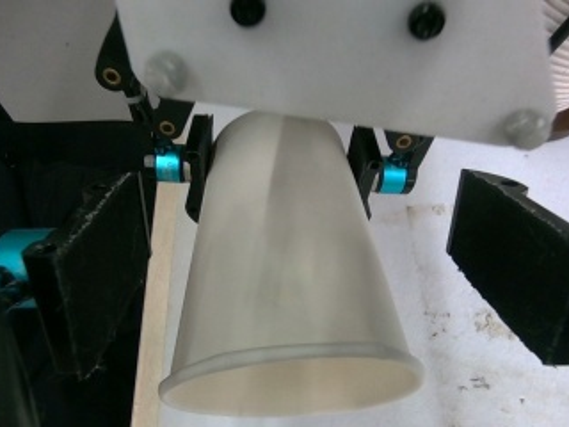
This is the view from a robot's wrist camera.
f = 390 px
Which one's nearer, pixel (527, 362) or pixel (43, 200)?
pixel (527, 362)
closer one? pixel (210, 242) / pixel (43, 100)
pixel (210, 242)
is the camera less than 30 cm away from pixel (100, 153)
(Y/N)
N
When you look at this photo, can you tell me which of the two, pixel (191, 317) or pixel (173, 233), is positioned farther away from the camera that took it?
pixel (173, 233)
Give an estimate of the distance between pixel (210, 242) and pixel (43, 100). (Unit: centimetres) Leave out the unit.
116.7
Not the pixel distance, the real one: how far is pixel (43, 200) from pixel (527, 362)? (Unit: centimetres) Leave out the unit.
39.2
